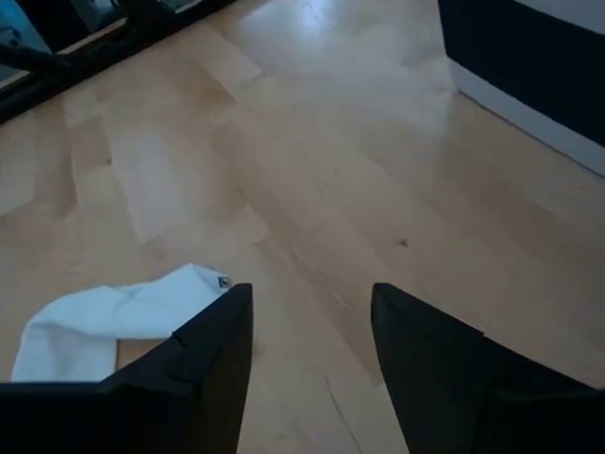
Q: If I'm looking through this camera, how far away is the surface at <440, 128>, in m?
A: It's roughly 0.298 metres from the lens.
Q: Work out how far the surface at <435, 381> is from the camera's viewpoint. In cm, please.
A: I'd say 7.3 centimetres.
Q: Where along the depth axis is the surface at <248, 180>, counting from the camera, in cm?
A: 31.1 centimetres, roughly.
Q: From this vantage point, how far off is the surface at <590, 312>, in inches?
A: Maybe 7.7 inches.
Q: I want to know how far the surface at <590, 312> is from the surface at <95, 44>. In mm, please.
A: Approximately 624 millimetres.
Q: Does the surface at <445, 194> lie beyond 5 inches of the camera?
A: yes
